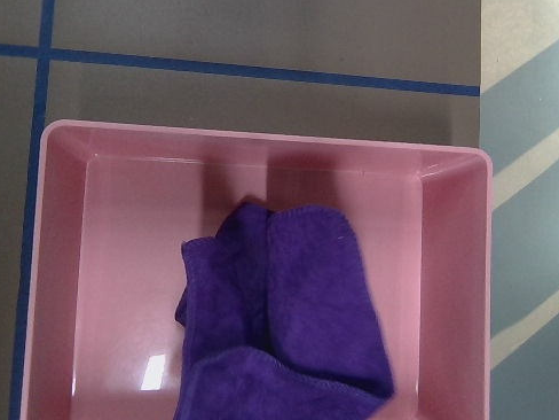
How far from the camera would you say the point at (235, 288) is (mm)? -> about 426 mm
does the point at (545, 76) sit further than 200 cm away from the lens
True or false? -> false
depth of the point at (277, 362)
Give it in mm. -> about 398 mm
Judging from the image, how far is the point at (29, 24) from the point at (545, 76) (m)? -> about 1.337 m
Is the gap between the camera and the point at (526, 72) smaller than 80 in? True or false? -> true
